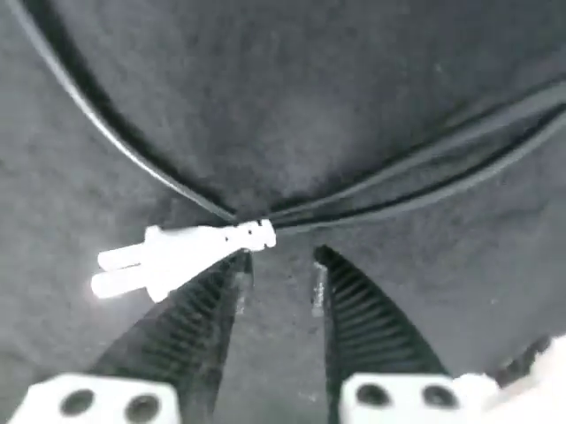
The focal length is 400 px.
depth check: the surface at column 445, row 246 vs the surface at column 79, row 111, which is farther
The surface at column 445, row 246
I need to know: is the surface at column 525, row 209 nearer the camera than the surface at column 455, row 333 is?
Yes
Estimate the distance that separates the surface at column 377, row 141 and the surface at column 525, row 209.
0.069m
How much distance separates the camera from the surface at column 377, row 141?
0.119m
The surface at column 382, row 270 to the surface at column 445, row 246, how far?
0.025m
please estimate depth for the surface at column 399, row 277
0.160m
